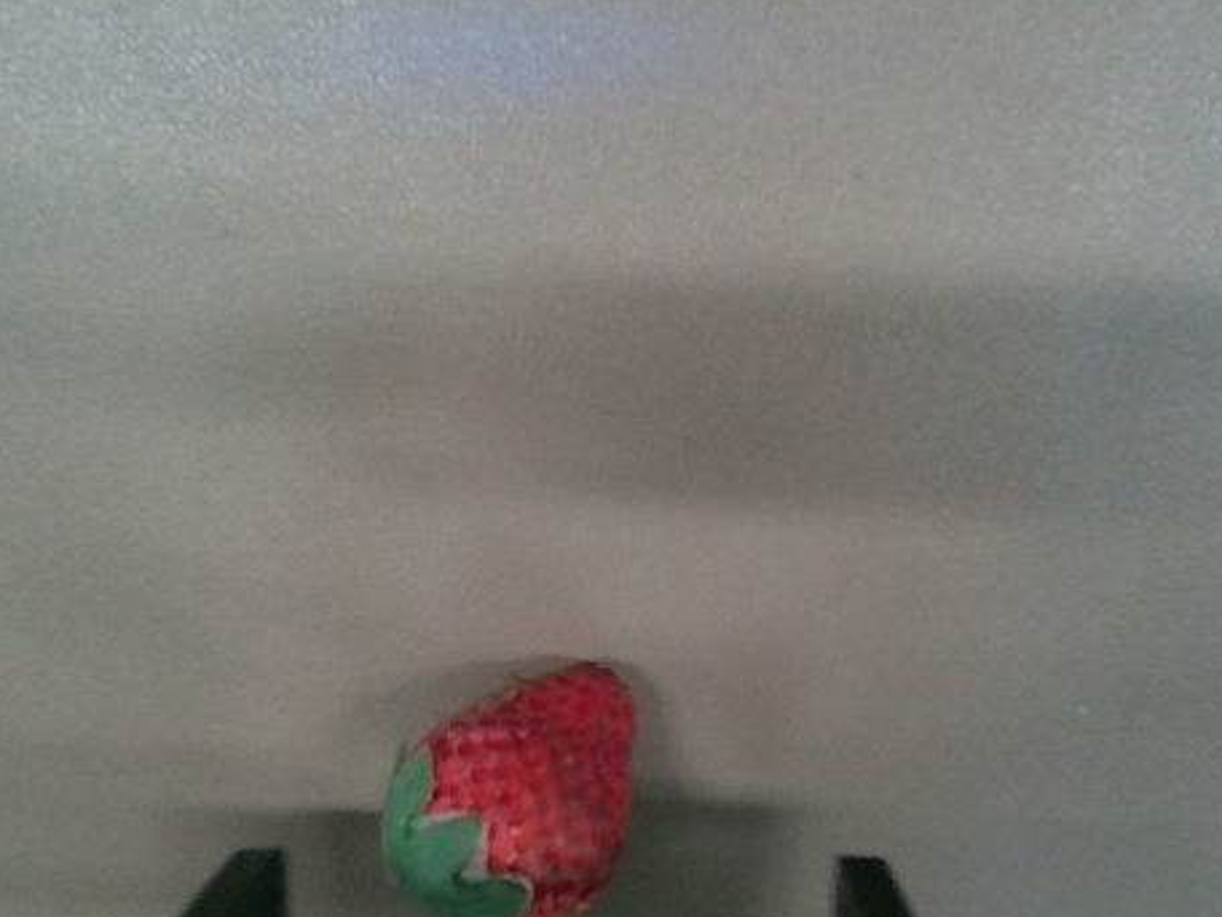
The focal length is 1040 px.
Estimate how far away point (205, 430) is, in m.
0.14
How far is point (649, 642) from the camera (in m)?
0.15
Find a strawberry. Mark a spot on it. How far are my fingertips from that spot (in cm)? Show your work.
Where the fingertips would meet: at (570, 886), depth ~ 16.4 cm
Strawberry: at (510, 800), depth ~ 13.3 cm
Forward = object depth - fingertip depth = 13.3 - 16.4 = -3.1 cm
Right of the fingertips ~ -0.6 cm
Down from the fingertips ~ -2.2 cm
Straight-line distance = sqrt(forward**2 + right**2 + down**2) = sqrt((-3.1)**2 + (-0.6)**2 + (-2.2)**2) = 3.8 cm
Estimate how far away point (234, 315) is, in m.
0.14
